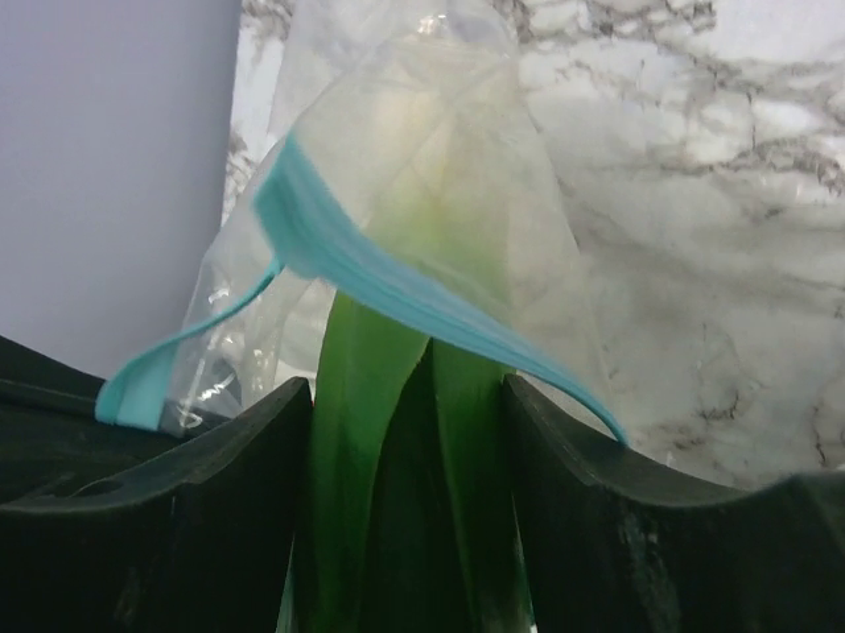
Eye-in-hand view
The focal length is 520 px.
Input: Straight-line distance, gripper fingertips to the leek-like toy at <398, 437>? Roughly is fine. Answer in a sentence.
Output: Distance from the claw tips to the leek-like toy at <398, 437> is estimated at 4 centimeters.
